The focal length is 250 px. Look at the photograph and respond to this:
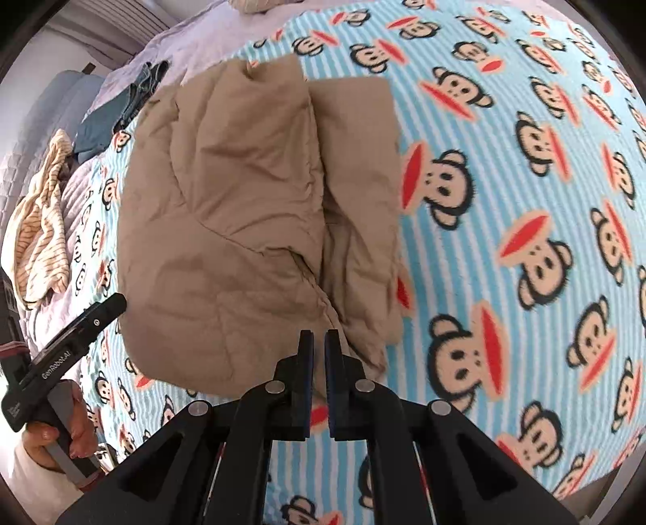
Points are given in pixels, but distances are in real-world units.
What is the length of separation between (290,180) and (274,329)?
0.286 feet

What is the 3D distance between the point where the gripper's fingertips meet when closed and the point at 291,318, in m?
0.021

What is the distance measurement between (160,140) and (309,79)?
0.665 ft

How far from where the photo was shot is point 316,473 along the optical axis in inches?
7.11

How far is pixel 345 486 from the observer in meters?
0.169

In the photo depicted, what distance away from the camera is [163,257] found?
141mm

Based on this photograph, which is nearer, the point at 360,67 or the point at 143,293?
the point at 143,293

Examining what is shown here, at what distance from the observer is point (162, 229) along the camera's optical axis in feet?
0.476

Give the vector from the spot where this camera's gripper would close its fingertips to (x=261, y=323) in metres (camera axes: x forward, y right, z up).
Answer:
(0.008, -0.033, 0.009)

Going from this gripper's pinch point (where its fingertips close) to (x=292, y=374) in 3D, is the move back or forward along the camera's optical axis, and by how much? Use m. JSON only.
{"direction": "back", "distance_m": 0.046}

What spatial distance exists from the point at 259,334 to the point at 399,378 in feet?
0.382

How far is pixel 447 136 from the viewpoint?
7.05 inches

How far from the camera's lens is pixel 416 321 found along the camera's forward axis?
0.589 feet

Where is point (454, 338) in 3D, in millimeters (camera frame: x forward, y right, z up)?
(168, 107, -49)

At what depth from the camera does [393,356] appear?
18.3cm

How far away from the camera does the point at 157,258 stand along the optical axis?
144mm

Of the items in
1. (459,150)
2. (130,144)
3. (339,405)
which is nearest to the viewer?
(339,405)

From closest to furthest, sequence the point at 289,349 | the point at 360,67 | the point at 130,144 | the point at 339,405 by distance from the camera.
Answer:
the point at 339,405
the point at 289,349
the point at 360,67
the point at 130,144

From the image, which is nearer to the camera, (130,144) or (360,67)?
(360,67)

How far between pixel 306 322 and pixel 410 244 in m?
0.109

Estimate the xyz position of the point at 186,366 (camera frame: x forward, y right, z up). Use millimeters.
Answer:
(147, -91, -63)

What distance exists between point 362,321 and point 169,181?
0.166 metres

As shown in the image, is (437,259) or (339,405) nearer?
(339,405)

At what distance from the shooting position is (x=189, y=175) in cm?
13.2

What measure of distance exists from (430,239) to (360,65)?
0.780 ft

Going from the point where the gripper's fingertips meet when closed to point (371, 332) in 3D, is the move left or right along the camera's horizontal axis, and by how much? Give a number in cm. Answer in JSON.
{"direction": "right", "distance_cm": 3.3}

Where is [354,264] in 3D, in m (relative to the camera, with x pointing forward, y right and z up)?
(0.141, 0.022, 0.007)
